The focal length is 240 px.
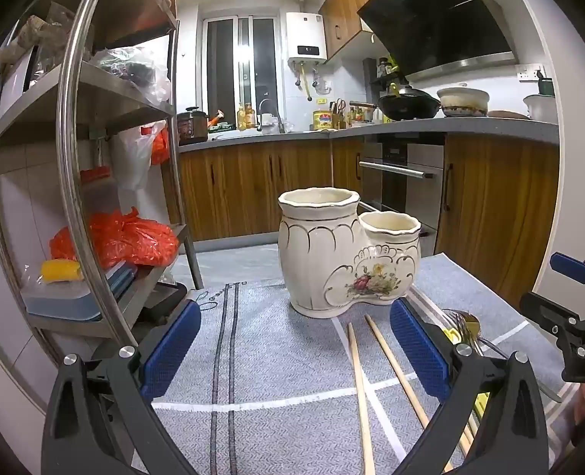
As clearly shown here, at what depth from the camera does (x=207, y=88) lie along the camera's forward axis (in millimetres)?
1811

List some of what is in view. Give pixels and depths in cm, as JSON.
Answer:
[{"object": "gold spoon", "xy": [471, 325], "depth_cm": 18.0}, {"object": "cream holder", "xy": [346, 254], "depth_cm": 22.1}, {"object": "grey mat", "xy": [266, 353], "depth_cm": 21.0}]

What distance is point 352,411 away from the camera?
143 millimetres

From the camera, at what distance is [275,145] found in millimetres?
1496

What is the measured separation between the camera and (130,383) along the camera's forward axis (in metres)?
0.047

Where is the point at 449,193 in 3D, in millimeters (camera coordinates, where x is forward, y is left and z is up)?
(602, -487, 136)

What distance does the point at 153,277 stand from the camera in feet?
1.527

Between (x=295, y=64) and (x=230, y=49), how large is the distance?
691 millimetres

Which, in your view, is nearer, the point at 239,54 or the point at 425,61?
the point at 425,61

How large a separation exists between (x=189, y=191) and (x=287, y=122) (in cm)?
106.0

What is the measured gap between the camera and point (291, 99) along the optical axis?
1892mm

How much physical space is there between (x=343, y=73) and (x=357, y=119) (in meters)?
0.470

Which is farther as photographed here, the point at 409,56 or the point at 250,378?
the point at 409,56

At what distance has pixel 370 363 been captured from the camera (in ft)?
0.616

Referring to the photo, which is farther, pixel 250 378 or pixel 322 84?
pixel 322 84

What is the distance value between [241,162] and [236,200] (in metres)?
0.265

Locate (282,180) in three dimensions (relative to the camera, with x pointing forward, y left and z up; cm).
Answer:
(158.9, 7.1, 39.2)

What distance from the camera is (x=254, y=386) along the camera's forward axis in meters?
0.173
